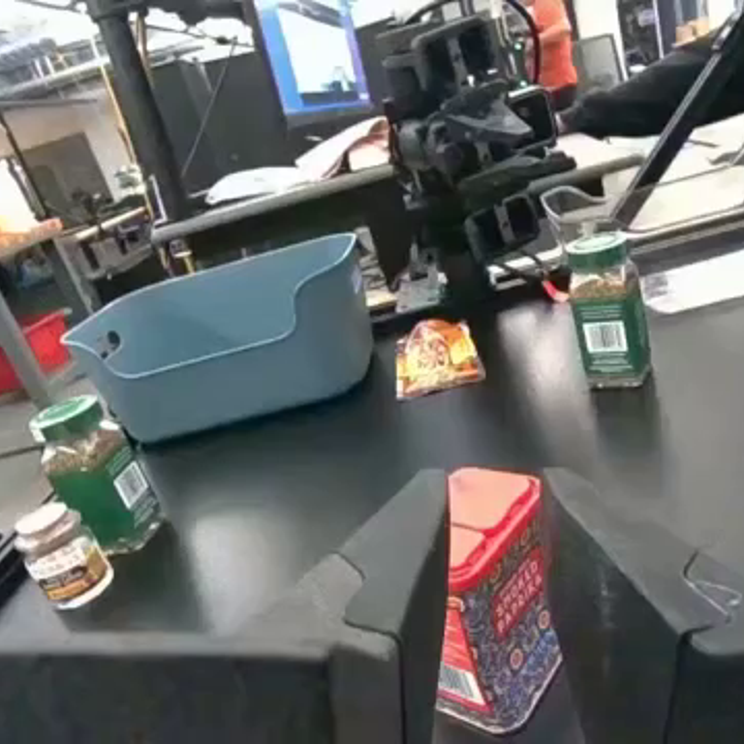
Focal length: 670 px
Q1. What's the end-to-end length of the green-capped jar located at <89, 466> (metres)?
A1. 0.114

